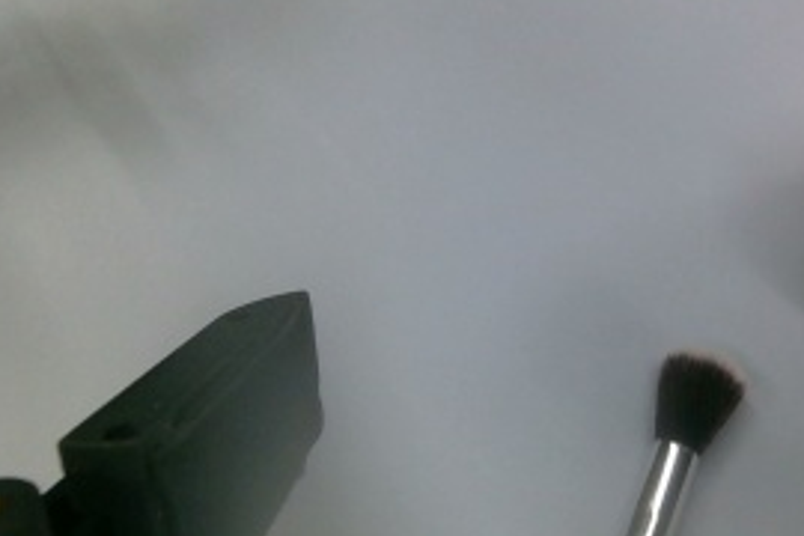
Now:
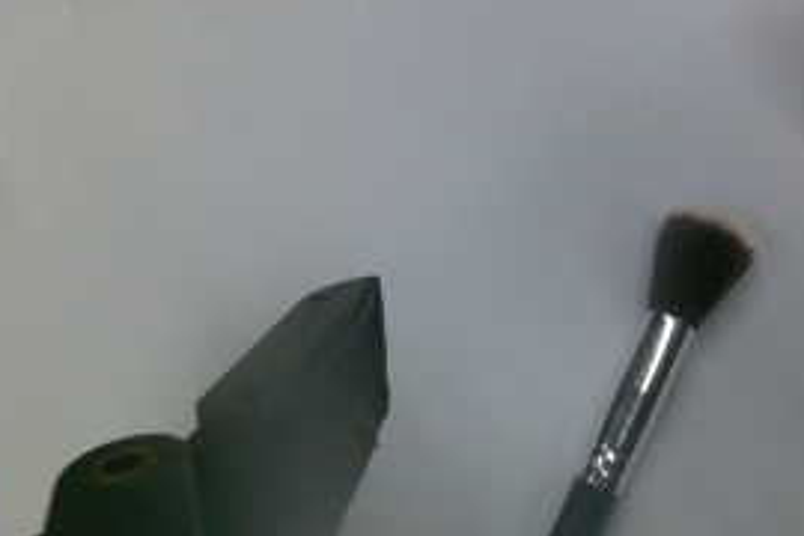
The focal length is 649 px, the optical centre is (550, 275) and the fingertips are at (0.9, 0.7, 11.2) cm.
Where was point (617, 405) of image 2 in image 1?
[633, 526]
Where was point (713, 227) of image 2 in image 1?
[707, 364]
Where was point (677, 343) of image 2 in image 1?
[684, 466]
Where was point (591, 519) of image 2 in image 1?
out of view
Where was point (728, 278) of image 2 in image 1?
[723, 409]
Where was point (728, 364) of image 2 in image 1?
[735, 484]
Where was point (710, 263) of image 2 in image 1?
[707, 394]
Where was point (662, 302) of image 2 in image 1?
[668, 430]
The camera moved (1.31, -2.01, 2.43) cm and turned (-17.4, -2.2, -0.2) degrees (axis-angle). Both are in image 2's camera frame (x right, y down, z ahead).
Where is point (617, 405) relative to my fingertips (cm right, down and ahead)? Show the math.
Same point in image 1: (633, 526)
Lens distortion: small
Corrected for the turn = (633, 526) rotated by (17.4, 2.2, 0.2) degrees = (652, 318)
Parallax in y = 318 - 405 = -87 px
Pixels from centre = 318 - 275 = 43 px
Depth = (focal length · move down - pixels from centre · move ahead) / parallax = (649 · (-2.01) - 43 · 2.43) / (-87) = (-1304.49 - 104.49) / (-87) = -1408.98 / (-87) = 16.2 cm
Right of the camera = (x - centre x) · depth / focal length = (617 - 550) · 16.2 / 649 = 1.7 cm
Down from the camera = (y - centre y) · depth / focal length = (405 - 275) · 16.2 / 649 = 3.2 cm
Offset = (right, down, depth) - fingertips = (1.7, 3.2, 16.2) - (0.9, 0.7, 11.2) = (0.8, 2.5, 5.0) cm
Between the fingers? no
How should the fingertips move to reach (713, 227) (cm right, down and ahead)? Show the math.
Same point in image 1: (707, 364)
Lens distortion: small
Corrected for the turn = (707, 364) rotated by (17.4, 2.2, 0.2) degrees = (735, 166)
Parallax in y = 166 - 227 = -61 px
Pixels from centre = 166 - 275 = -109 px
Depth = (focal length · move down - pixels from centre · move ahead) / parallax = (649 · (-2.01) - (-109) · 2.43) / (-61) = (-1304.49 - (-264.87)) / (-61) = -1039.62 / (-61) = 17.0 cm
Right of the camera = (x - centre x) · depth / focal length = (713 - 550) · 17.0 / 649 = 4.3 cm
Down from the camera = (y - centre y) · depth / focal length = (227 - 275) · 17.0 / 649 = -1.3 cm
Offset = (right, down, depth) - fingertips = (4.3, -1.3, 17.0) - (0.9, 0.7, 11.2) = (3.4, -2.0, 5.8) cm
Between the fingers? no
